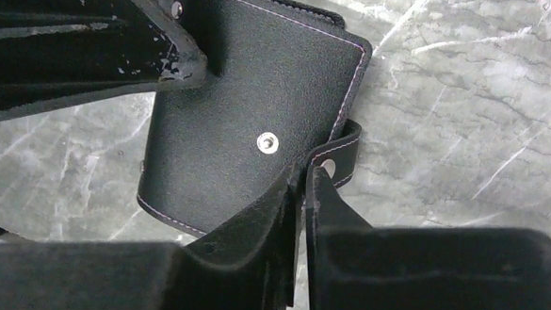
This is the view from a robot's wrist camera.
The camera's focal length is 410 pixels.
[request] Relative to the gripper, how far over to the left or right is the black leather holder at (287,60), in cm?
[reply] left: 0.7 centimetres
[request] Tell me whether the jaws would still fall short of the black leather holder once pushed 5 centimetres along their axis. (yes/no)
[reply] no
